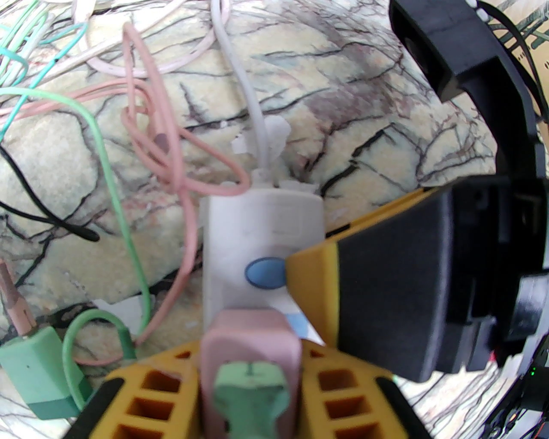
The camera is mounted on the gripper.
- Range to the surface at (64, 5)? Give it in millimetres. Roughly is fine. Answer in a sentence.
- Relative to the camera, the surface at (64, 5) sits at a depth of 153 mm.
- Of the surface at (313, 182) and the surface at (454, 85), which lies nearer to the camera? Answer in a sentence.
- Comparing the surface at (313, 182) with the surface at (454, 85), the nearer to the camera is the surface at (454, 85).
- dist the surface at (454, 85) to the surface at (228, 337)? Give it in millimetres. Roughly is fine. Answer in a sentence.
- A straight line from the surface at (454, 85) to the surface at (228, 337) would be 114 mm long.
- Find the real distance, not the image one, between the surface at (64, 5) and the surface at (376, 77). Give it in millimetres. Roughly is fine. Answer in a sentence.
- A string stretched from the surface at (64, 5) to the surface at (376, 77) would measure 273 mm.
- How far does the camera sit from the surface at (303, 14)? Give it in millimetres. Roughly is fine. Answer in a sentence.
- In camera coordinates, the surface at (303, 14) has a depth of 184 mm.
